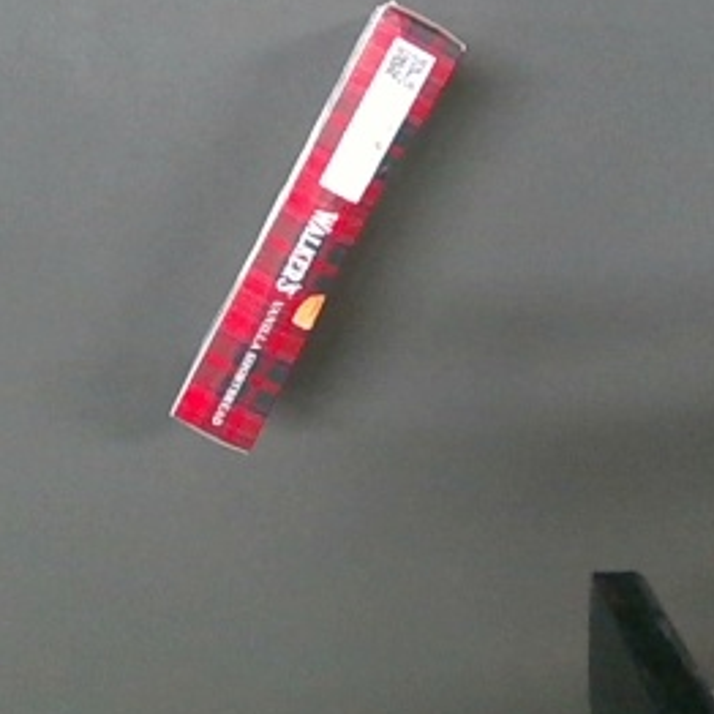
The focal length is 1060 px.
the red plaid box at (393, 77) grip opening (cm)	4.1
